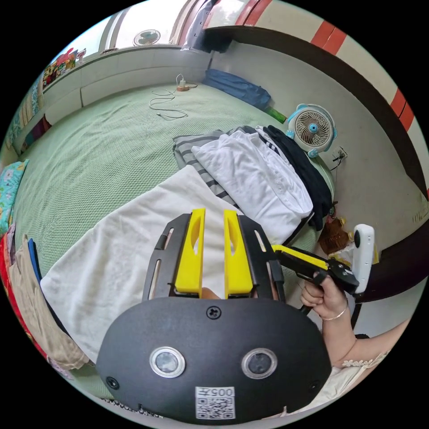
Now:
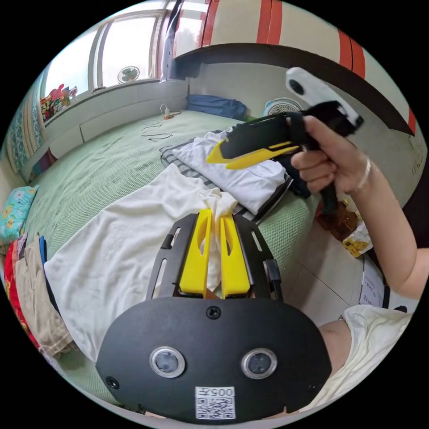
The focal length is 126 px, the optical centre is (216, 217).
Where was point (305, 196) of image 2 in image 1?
[317, 229]
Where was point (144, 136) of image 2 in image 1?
[152, 110]
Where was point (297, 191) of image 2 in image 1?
[312, 222]
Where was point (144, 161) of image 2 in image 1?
[151, 150]
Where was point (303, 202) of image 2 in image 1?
[313, 233]
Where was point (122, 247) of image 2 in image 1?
[131, 277]
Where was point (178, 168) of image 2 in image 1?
[200, 177]
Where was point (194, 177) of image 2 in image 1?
[219, 196]
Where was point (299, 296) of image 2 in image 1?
hidden
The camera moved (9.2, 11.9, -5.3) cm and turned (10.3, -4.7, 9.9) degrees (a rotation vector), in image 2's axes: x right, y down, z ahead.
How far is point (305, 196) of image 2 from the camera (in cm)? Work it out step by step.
Match in image 1: (317, 229)
Lens distortion: too large to triangulate
Depth by eye ≈ 40.4 cm
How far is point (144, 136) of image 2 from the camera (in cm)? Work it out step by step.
Match in image 1: (152, 110)
Lens distortion: too large to triangulate
Depth by eye ≈ 67.7 cm
